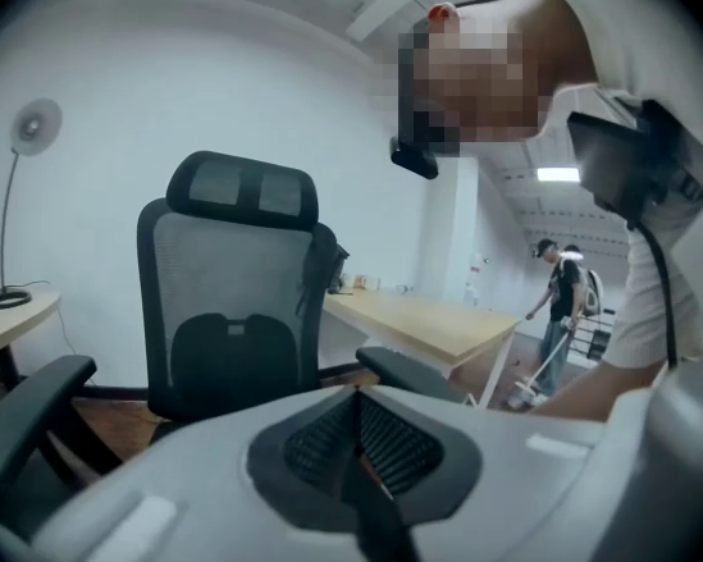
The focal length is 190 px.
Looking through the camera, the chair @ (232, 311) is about thirty-seven centimetres away.
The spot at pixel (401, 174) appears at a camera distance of one hundred thirty-eight centimetres.
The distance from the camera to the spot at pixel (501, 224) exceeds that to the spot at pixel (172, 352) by two hundred fifty-five centimetres.
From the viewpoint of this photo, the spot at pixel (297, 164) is ninety-four centimetres away.
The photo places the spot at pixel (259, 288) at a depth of forty centimetres.
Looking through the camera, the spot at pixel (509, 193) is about two hundred seventy-one centimetres away.
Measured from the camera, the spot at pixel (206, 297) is thirty-four centimetres away.
